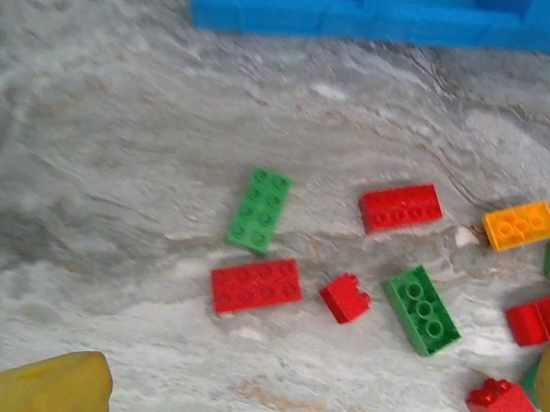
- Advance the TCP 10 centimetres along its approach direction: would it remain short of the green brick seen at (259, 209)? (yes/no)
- Yes.
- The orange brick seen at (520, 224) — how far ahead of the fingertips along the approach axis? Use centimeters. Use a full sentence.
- Looking down the gripper's axis, the fingertips are behind the orange brick seen at (520, 224) by 26.3 centimetres.
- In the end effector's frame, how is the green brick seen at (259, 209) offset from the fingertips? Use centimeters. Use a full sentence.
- Using the gripper's own axes, the move from the fingertips to the green brick seen at (259, 209) is 4.7 centimetres left, 6.8 centimetres down and 23.0 centimetres forward.
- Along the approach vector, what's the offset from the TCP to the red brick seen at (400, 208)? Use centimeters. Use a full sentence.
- Counting only the direction the gripper points, the red brick seen at (400, 208) is ahead of the jaw tips by 25.3 centimetres.
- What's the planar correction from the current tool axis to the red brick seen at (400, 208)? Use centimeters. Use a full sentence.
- The in-plane displacement from the gripper axis to the red brick seen at (400, 208) amounts to 6.5 centimetres right and 7.6 centimetres down.
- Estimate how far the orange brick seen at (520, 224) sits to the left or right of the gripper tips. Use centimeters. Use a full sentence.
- The TCP must translate sideways to align with the orange brick seen at (520, 224), by 17.3 centimetres right.
